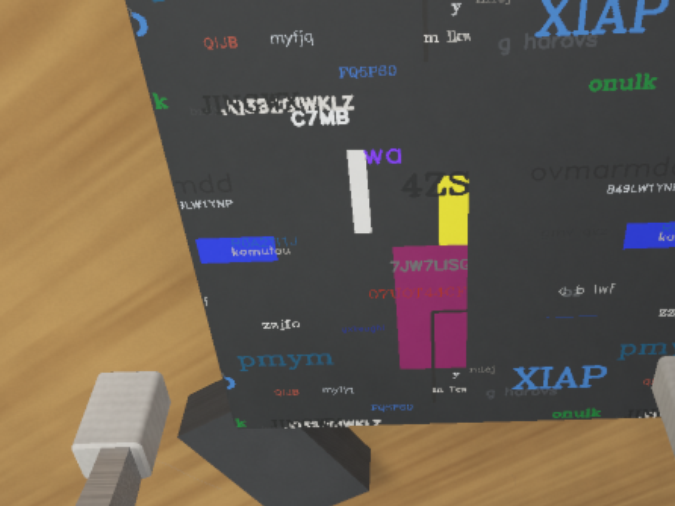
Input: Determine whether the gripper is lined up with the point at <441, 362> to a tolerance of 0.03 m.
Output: No
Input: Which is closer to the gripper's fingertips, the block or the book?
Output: The book
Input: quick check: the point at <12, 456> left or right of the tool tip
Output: Left
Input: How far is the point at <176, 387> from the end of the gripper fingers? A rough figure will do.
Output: 0.14 m
